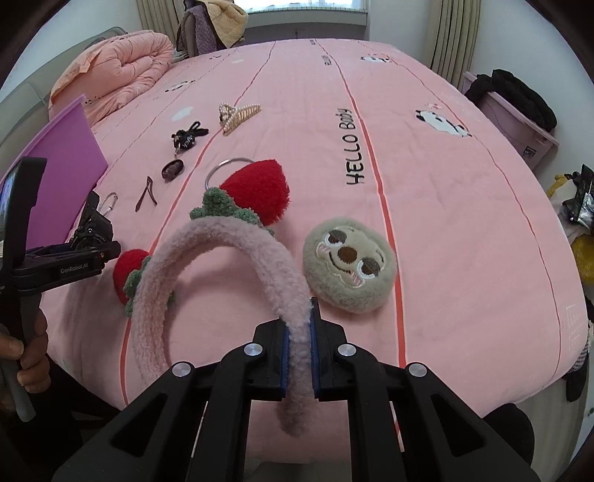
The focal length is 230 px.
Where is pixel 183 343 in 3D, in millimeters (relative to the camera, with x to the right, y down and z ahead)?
(-98, 77, 166)

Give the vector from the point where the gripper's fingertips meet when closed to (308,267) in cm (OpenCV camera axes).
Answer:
(0.6, -2.5, 3.9)

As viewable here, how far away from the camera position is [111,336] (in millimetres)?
164

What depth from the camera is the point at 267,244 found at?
0.392 ft

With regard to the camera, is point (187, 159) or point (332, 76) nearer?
point (187, 159)

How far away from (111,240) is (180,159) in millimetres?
161

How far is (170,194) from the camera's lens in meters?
0.26

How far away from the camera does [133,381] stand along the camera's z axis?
146 mm

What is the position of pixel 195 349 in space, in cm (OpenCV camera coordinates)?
(-8.5, 8.0, 16.3)

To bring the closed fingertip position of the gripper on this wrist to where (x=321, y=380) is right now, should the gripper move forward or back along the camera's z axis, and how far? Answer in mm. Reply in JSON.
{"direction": "back", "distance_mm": 63}

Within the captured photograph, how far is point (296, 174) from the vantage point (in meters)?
0.26

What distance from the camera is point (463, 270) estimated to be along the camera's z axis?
181mm

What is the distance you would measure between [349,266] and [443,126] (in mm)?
383

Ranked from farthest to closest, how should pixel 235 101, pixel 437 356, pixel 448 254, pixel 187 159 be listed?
pixel 235 101 → pixel 187 159 → pixel 448 254 → pixel 437 356

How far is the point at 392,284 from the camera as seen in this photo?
0.15m

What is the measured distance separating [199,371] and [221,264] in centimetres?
14.3

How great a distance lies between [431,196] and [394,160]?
2.86 inches

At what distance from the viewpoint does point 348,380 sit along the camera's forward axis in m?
0.07

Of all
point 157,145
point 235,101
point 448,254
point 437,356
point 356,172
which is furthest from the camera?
point 235,101

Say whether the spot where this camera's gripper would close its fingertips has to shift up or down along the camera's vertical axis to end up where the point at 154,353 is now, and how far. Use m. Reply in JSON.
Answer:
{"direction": "down", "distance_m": 0.037}

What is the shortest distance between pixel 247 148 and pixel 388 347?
29.8 cm

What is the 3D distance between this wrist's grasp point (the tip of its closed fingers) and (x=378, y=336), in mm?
75

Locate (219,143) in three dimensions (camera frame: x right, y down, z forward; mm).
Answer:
(-124, -170, 312)

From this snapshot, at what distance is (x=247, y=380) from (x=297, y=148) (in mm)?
288

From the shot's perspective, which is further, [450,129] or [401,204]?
[450,129]

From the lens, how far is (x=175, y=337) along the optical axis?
168 millimetres

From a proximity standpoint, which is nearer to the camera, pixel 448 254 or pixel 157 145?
pixel 448 254
